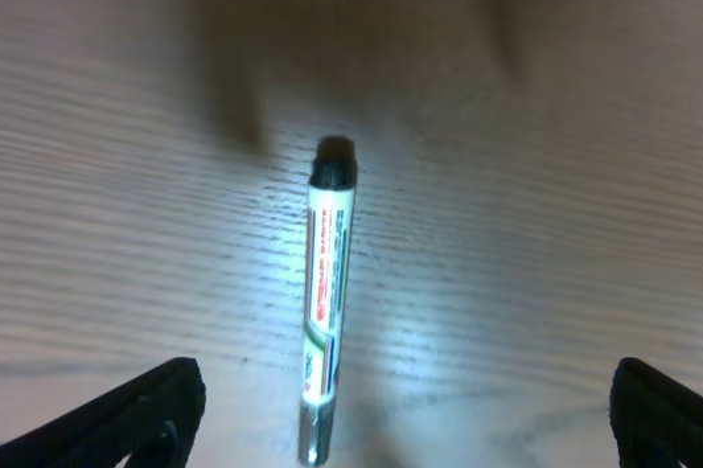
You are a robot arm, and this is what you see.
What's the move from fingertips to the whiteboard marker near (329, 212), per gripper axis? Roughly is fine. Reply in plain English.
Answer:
Your fingertips get to the whiteboard marker if you move the hand 2 cm left, 2 cm up and 6 cm forward.
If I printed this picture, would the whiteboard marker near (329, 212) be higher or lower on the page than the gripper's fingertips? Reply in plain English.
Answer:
The whiteboard marker near (329, 212) is higher in the picture.
